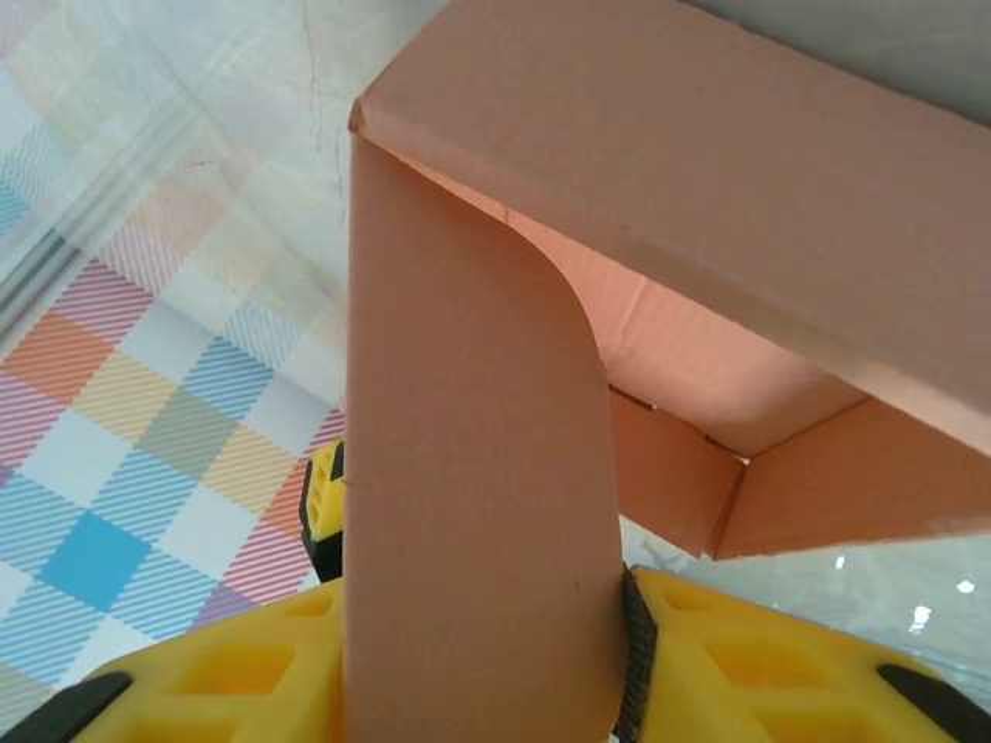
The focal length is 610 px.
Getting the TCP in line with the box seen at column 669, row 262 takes 1.9 cm right and 5.3 cm up.
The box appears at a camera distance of 6.9 cm.
